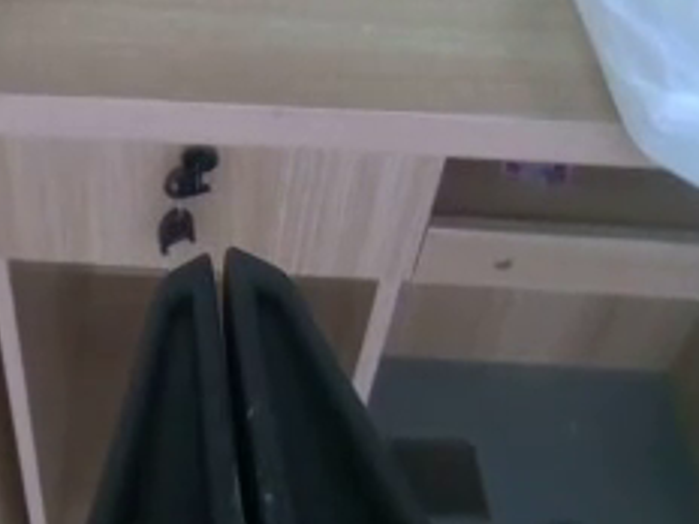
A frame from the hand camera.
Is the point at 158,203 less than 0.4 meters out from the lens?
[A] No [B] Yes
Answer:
A
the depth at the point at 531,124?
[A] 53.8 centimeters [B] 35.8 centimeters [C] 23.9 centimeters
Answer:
A
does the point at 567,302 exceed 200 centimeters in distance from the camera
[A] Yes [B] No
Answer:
B
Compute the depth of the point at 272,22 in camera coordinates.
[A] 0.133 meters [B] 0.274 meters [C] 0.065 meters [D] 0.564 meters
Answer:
D
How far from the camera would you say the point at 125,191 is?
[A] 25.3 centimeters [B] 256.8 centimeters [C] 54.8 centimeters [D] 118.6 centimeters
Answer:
C
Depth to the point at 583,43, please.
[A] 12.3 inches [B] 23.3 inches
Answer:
B
